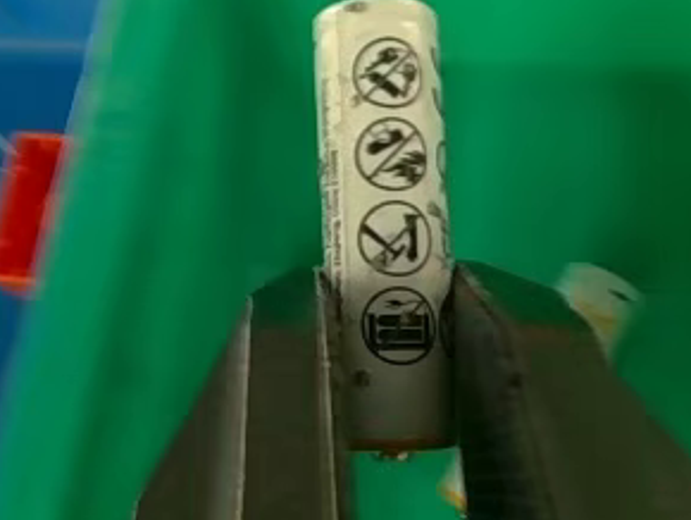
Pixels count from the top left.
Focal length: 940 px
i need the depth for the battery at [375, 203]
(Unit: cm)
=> 9.5 cm, roughly.
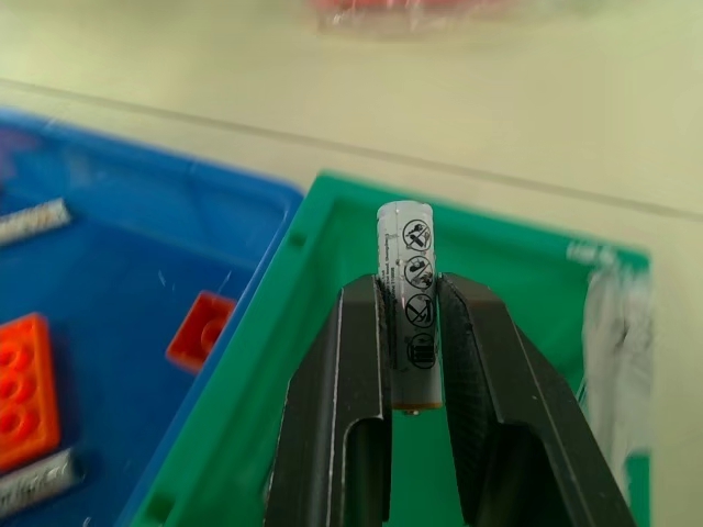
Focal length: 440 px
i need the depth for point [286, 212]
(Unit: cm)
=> 17.8 cm, roughly.
